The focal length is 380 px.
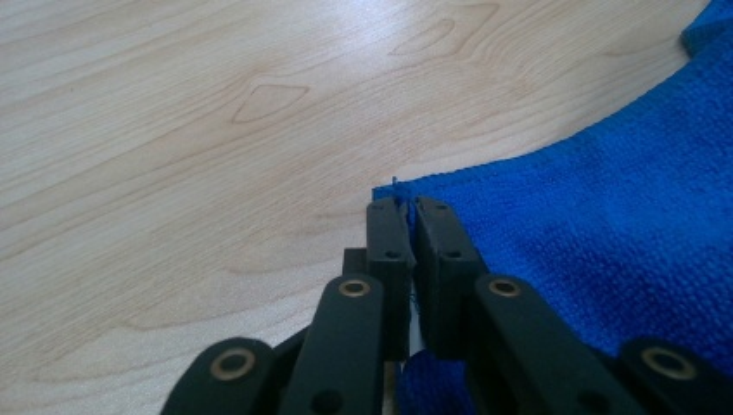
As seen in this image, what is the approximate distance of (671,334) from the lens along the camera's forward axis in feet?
0.267

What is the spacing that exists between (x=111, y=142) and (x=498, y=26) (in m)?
0.162

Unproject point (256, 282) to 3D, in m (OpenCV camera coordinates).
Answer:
(-0.032, 0.022, 0.109)

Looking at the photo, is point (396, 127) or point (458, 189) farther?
point (396, 127)

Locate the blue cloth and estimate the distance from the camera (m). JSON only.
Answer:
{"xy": [607, 215], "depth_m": 0.096}

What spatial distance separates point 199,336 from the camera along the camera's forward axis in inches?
4.00

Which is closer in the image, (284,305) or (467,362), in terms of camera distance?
(467,362)

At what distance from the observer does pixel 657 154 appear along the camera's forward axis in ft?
0.355

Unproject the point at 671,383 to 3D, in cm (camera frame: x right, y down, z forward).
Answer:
(4.2, 2.4, 5.1)

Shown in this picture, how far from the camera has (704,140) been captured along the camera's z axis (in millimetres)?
107

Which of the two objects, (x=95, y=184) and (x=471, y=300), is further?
(x=95, y=184)

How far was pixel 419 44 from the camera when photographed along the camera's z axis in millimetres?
158

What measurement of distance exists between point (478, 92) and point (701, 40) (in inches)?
3.90

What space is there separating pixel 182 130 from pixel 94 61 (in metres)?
0.056

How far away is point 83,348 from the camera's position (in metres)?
0.100

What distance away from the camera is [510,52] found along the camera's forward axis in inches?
6.16

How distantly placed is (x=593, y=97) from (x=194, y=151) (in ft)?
0.496

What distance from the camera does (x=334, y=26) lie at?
0.162 metres
